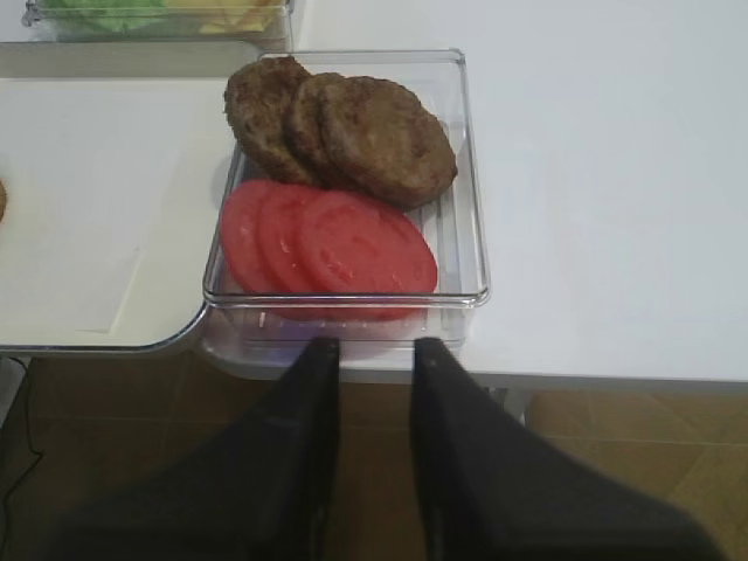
Give the depth of the patty located at column 386, row 143 relative to the camera.

32 centimeters

Before grasping the patty located at column 386, row 143, what lateral and vertical alignment move is needed?

1 centimeter to the right, 2 centimeters up

